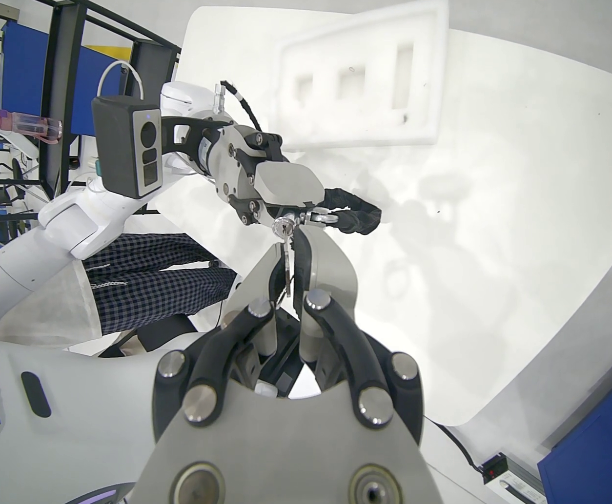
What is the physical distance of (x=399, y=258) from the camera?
0.43m

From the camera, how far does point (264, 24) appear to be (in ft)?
1.52

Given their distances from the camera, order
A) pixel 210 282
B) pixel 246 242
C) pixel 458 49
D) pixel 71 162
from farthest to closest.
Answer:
pixel 71 162 > pixel 210 282 > pixel 246 242 > pixel 458 49

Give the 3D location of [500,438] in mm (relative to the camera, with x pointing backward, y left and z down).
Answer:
(-1001, -879, 846)

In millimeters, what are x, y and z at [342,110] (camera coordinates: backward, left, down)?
(-399, -62, -251)

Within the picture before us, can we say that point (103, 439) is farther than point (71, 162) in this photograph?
No

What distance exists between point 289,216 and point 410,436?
13.8 cm

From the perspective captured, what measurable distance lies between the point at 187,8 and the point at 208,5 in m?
0.18

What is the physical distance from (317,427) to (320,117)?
466mm

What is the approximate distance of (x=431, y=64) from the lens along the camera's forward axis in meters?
0.32

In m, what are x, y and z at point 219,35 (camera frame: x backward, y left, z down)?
(-0.522, 0.217, -0.542)

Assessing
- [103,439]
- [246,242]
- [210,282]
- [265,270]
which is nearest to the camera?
[265,270]

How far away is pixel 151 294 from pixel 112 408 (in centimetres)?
59.0

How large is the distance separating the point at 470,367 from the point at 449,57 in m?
0.51

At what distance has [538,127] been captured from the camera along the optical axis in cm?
30.4

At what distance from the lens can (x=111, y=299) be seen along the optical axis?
68.1 centimetres

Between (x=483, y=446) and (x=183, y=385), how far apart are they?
5.096ft

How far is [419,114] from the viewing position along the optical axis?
345 mm

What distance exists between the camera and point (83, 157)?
172.6 centimetres

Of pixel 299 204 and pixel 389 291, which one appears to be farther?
pixel 389 291

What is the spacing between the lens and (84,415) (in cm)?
26.1

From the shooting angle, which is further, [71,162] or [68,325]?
[71,162]

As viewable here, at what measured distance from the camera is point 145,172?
16.6 centimetres
